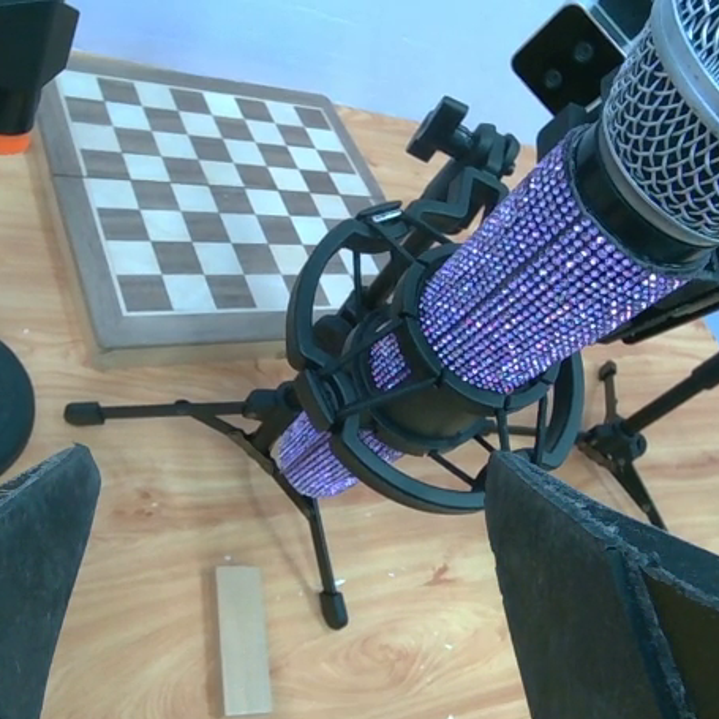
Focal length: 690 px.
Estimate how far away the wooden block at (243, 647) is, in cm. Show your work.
True size ~ 7.3 cm
Edges: (238, 566), (248, 713)
Size in the image = sqrt((248 - 238)**2 + (713 - 566)**2) = 147 px
Distance = focal length * true size / size in the image = 690 * 7.3 / 147 = 34.3 cm
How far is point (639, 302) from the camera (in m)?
0.195
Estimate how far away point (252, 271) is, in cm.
49.1
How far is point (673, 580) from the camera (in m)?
0.080
